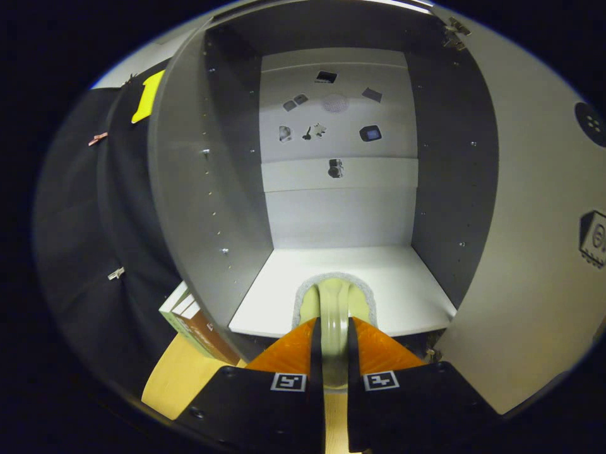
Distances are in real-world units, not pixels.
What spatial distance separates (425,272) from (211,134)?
0.463m

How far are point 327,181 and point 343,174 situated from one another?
39 mm

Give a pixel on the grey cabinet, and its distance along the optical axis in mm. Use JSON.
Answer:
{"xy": [191, 189], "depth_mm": 225}

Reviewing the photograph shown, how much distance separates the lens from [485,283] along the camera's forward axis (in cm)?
16.3

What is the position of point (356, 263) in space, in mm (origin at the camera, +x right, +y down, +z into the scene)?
(112, 87, 416)

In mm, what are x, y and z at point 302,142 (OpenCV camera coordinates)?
(-8, -207, 411)

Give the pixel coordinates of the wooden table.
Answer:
(178,378)

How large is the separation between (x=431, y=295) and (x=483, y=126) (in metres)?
0.311

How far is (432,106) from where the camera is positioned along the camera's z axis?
0.853ft

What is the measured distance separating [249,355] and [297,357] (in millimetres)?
310

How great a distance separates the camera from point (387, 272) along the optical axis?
1.211 ft

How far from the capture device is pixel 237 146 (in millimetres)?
330

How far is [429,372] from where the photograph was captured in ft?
0.167

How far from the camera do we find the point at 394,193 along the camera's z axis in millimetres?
415

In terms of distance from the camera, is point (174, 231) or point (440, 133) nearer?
point (174, 231)

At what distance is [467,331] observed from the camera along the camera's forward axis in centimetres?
17.8

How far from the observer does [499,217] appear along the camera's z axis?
0.146 metres

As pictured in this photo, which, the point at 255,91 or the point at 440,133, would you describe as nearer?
the point at 440,133

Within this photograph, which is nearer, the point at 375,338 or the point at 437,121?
the point at 375,338
